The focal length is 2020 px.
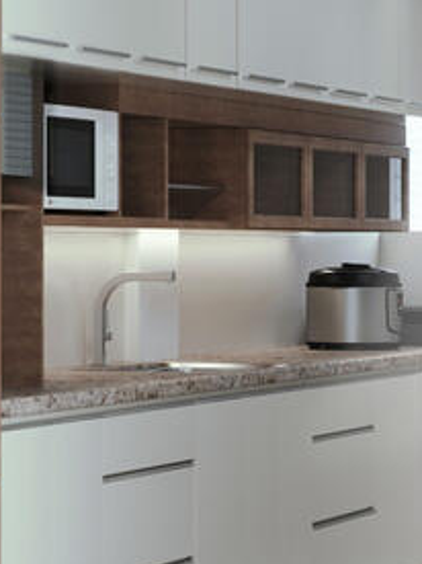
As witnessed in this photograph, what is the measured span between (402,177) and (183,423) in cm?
265

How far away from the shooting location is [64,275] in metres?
5.81

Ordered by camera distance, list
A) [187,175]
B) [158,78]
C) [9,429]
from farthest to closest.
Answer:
[187,175]
[158,78]
[9,429]

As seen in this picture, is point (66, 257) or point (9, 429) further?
point (66, 257)

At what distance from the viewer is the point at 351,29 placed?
21.7 feet

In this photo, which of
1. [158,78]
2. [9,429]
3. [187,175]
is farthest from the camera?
[187,175]

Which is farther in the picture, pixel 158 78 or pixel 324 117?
pixel 324 117

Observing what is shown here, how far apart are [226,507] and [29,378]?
2.46ft

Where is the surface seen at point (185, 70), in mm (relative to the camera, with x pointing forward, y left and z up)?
(5553, 70, 582)

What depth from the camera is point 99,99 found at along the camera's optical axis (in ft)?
18.5

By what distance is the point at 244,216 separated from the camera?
21.1 ft

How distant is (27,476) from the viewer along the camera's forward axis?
181 inches

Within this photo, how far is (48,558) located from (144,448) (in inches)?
20.0

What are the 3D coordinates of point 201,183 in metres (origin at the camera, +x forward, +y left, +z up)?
(6.45, 0.03, 0.31)

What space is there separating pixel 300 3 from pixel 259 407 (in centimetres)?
134

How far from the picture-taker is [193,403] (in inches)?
211

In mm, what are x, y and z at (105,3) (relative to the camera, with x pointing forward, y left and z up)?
(5096, 267, 707)

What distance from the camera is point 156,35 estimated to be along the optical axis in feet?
17.7

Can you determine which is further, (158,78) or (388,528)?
(388,528)

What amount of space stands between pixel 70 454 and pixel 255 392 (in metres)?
1.07

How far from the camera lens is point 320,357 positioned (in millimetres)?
6442

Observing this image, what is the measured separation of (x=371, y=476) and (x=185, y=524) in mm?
1334

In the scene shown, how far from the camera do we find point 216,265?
6.86 m
